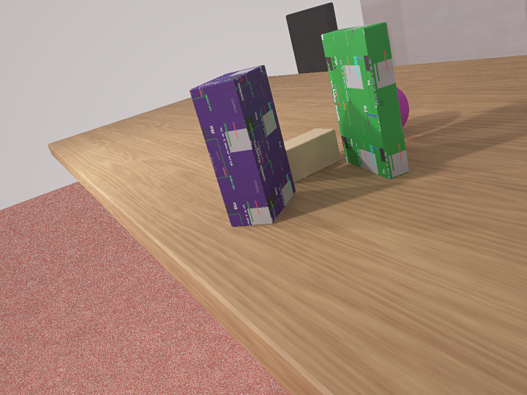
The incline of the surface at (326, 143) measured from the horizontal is 90 degrees.
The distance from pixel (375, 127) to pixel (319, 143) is 7.8 centimeters.
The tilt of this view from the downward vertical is 70 degrees.
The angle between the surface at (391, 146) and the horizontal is 90 degrees.
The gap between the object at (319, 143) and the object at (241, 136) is 2.0 centimeters.
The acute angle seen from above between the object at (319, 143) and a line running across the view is 35 degrees.
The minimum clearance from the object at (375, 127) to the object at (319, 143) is 1.1 centimeters.
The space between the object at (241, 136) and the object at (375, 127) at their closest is 6.5 centimeters.
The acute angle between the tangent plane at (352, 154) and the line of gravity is 0 degrees.
